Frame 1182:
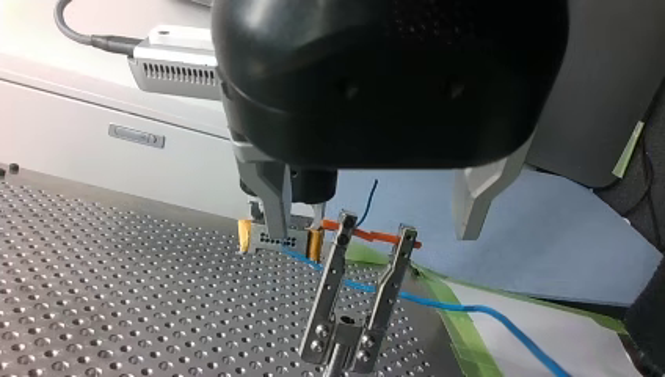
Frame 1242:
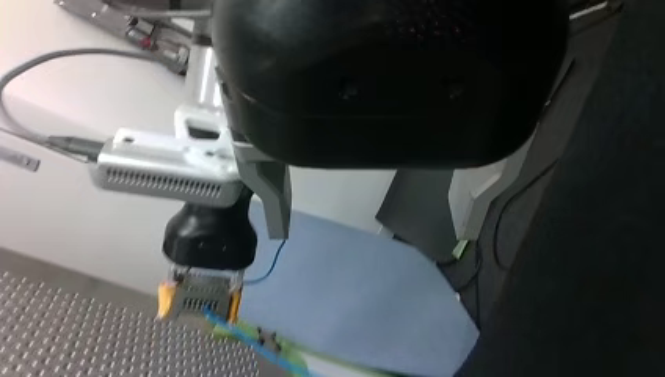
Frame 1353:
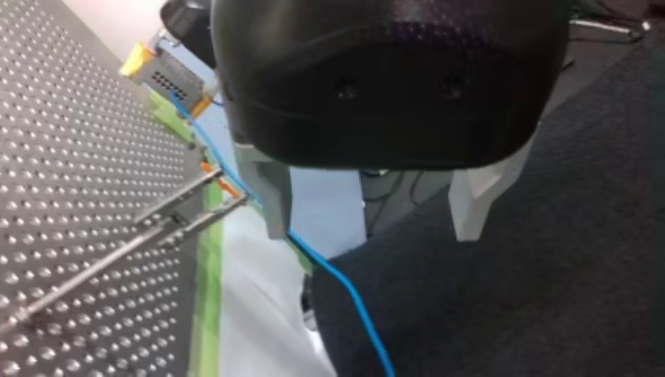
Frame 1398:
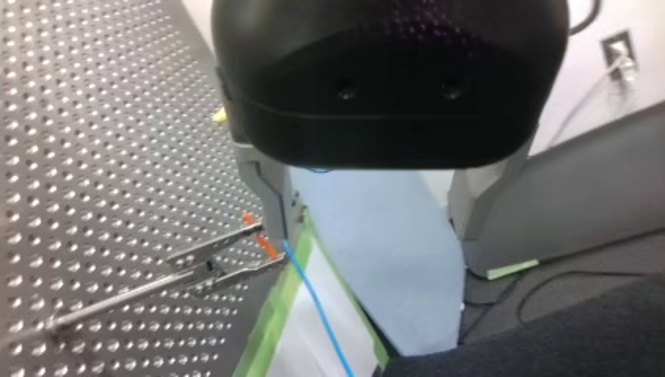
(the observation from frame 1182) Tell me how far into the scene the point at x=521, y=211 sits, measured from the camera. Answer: 0.962 meters, roughly.
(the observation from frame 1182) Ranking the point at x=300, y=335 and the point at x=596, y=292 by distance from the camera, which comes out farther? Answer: The point at x=596, y=292 is the farther one.
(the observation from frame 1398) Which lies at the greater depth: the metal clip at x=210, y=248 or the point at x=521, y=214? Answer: It would be the point at x=521, y=214.
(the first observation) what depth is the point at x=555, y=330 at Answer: It's 0.614 meters away.
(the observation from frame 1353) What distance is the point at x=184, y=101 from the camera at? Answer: Estimated at 0.369 meters.
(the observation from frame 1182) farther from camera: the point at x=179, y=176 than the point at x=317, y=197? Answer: Yes
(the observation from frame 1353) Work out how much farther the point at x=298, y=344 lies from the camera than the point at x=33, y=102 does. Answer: The point at x=298, y=344 sits 0.298 meters further back.
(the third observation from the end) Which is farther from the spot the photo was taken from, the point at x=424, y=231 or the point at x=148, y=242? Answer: The point at x=424, y=231 is further.
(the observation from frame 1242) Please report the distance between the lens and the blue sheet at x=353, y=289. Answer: The camera is 1.030 meters from the blue sheet at x=353, y=289.
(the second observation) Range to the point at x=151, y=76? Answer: Somewhere near 1.226 meters.
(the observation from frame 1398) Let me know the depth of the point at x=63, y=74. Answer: Depth: 0.396 meters.
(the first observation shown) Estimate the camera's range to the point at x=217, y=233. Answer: The depth is 0.586 meters.
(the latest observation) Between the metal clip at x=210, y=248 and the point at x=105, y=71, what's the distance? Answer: approx 0.278 meters
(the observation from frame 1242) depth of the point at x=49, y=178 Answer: About 1.021 meters.
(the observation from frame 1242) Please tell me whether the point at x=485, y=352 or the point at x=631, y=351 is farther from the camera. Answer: That would be the point at x=485, y=352.
